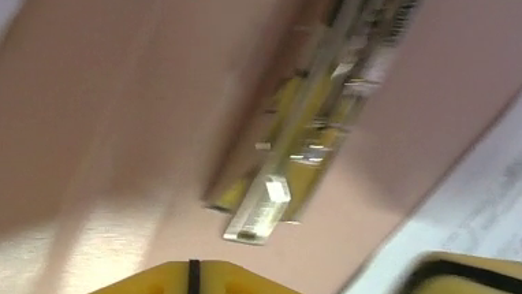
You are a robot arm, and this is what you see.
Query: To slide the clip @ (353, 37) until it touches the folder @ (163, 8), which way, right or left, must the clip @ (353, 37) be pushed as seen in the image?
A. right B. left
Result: B
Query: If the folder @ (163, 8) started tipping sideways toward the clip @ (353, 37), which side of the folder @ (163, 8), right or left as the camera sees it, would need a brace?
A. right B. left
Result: A
